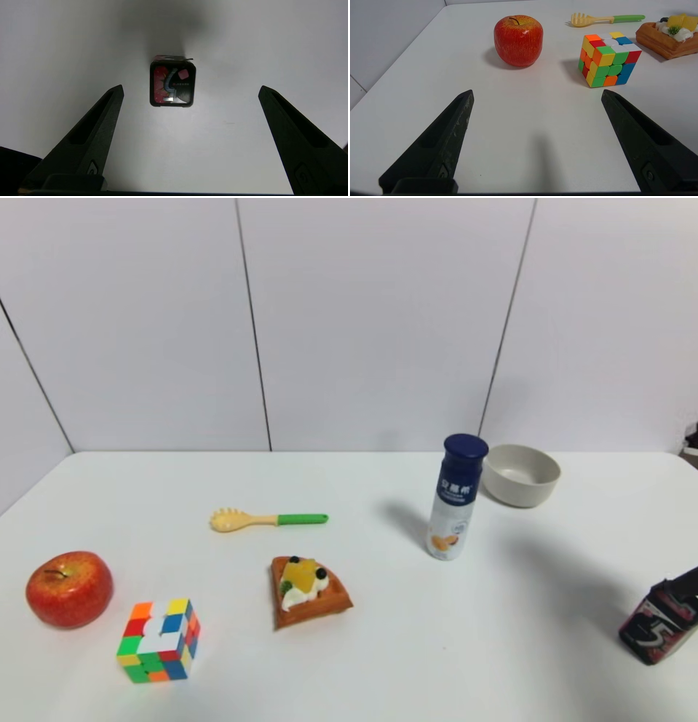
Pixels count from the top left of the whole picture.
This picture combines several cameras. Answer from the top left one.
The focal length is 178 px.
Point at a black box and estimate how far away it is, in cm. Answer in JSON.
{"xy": [172, 83], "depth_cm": 16.2}
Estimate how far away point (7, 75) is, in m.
0.223
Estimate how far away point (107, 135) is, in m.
0.100
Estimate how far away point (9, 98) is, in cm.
23.0
